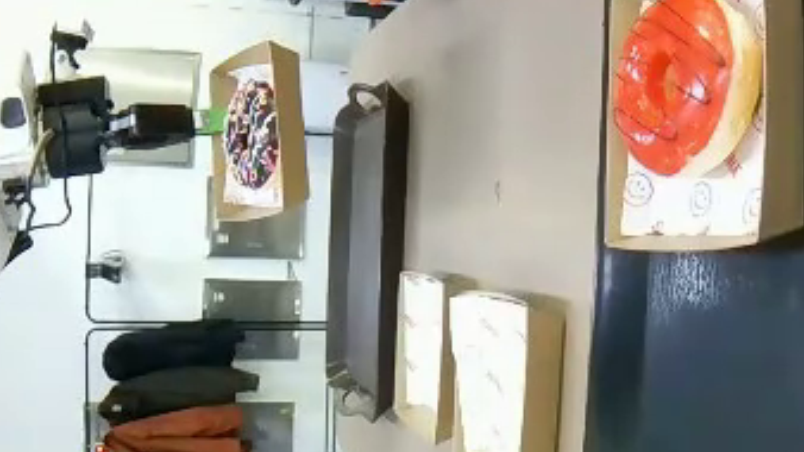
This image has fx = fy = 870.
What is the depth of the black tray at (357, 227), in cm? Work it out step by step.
Actual size: about 40.8 cm
Opposite edges: (359, 414), (372, 88)
Size in the image = sqrt((372 - 359)^2 + (414 - 88)^2) = 326 px
Distance from the camera = focal length * actual size / size in the image = 870 * 40.8 / 326 = 108.9 cm
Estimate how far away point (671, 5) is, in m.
0.384
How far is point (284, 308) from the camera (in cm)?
440.6
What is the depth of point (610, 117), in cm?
45.2
